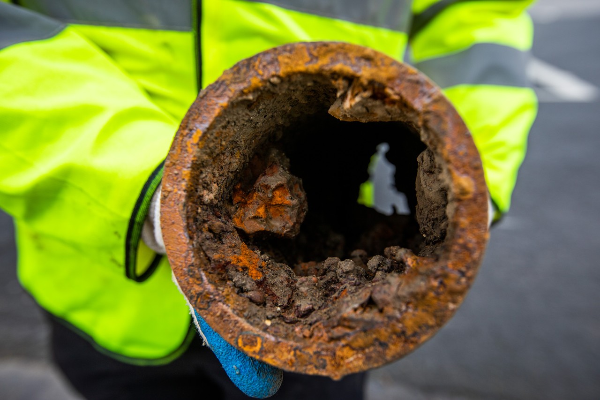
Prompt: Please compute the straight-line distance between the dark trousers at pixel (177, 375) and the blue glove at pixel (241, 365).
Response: Estimated: 0.216 metres.

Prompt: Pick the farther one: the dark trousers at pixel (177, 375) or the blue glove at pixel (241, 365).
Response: That would be the dark trousers.

